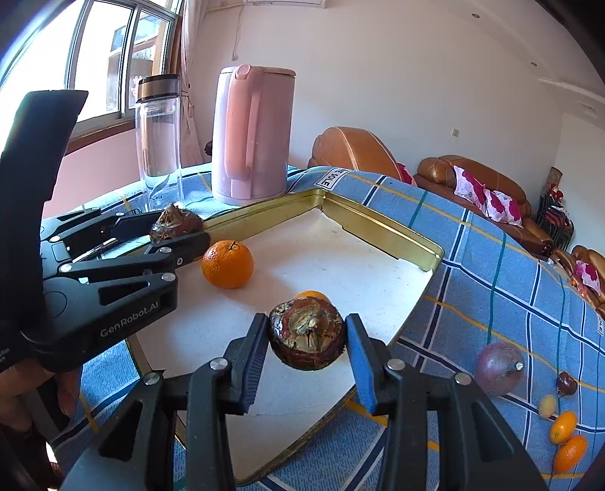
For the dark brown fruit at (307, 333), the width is 1.4 inches.
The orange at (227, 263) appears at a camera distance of 7.3 inches.
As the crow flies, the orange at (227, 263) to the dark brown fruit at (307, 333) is 4.4 inches.
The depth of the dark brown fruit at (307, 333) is 4.0 inches.
